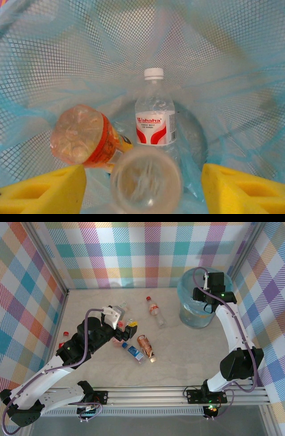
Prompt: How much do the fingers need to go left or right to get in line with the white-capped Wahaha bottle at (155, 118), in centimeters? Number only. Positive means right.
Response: 2.2

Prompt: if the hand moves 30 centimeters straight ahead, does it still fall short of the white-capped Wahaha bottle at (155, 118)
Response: no

